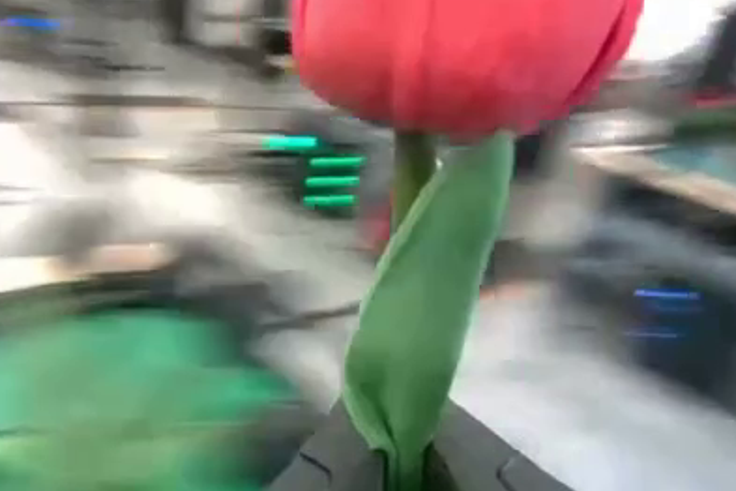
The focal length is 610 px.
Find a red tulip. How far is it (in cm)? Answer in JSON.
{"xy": [461, 53], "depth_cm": 7.6}
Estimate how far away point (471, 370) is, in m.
2.400
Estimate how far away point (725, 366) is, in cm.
251.3
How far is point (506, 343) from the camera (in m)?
2.663
